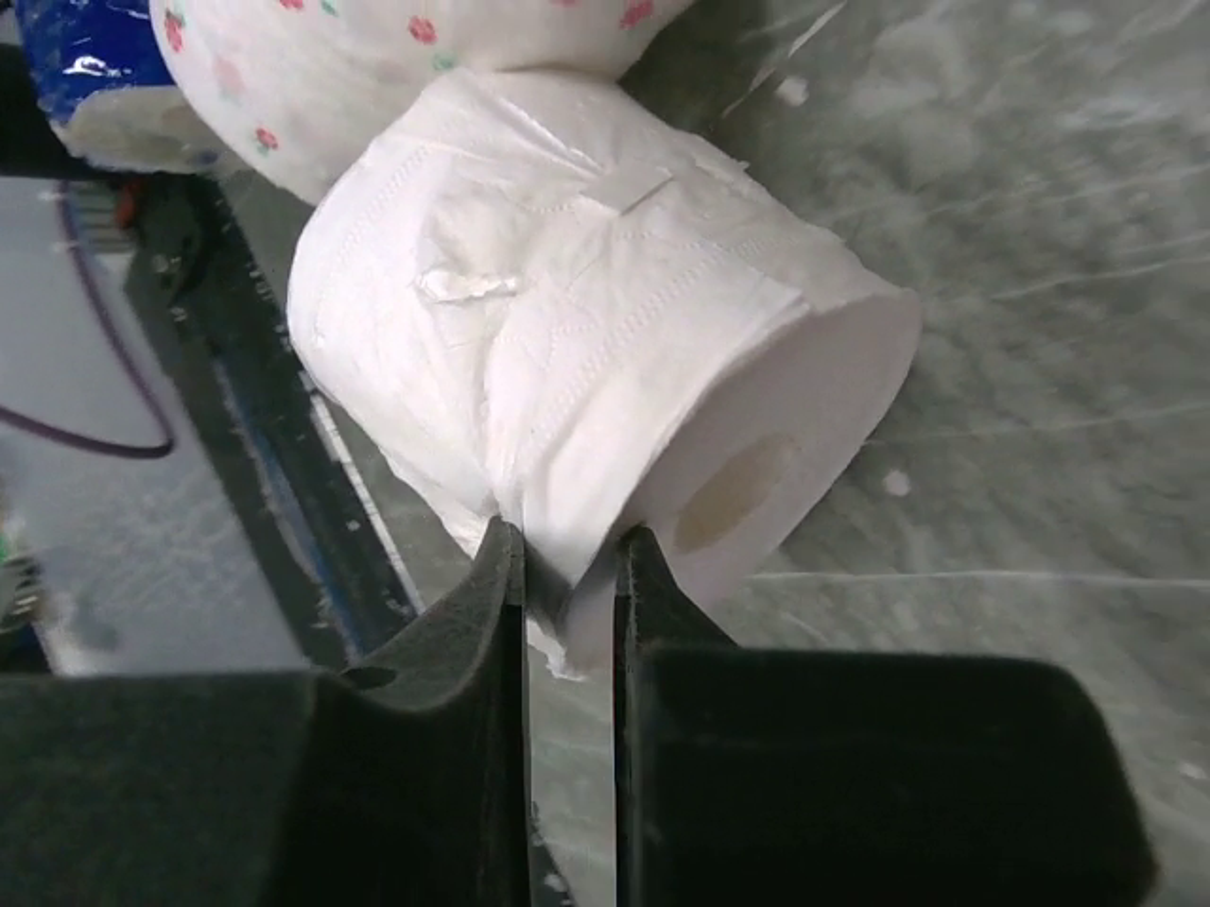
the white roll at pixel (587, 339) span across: 3.8 inches
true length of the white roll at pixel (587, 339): 5.3 inches
